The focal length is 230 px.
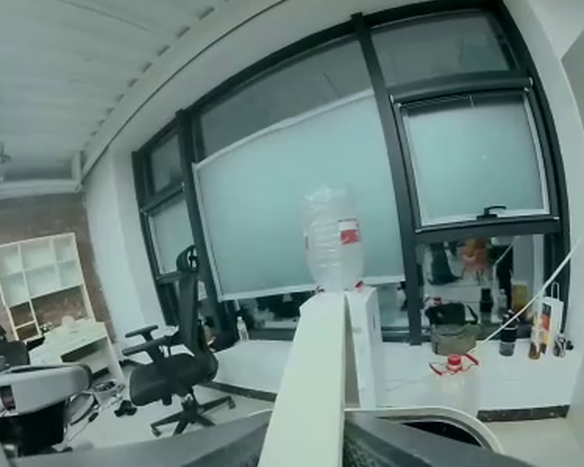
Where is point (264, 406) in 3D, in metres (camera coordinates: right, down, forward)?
(-0.230, 1.270, 1.443)

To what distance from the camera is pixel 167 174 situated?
8.107 ft

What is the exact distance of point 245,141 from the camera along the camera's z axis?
6.279 ft

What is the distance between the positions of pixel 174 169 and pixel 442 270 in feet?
8.538

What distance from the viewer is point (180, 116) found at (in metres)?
2.193

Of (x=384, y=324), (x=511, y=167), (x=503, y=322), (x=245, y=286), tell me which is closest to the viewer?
(x=503, y=322)

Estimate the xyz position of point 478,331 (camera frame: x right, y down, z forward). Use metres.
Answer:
(1.099, 0.523, 1.053)

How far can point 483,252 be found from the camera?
1225mm

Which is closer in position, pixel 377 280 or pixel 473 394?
pixel 473 394

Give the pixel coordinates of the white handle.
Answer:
(314, 361)

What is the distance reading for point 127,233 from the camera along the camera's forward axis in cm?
243.9

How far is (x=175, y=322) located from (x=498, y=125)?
3431mm

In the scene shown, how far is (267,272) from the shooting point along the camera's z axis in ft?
6.126

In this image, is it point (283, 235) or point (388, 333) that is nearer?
point (388, 333)

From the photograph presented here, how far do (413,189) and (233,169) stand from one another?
139.3cm

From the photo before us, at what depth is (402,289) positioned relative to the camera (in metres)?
1.417

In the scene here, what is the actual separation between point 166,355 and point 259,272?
1452mm

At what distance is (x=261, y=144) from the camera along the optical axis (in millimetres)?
1852
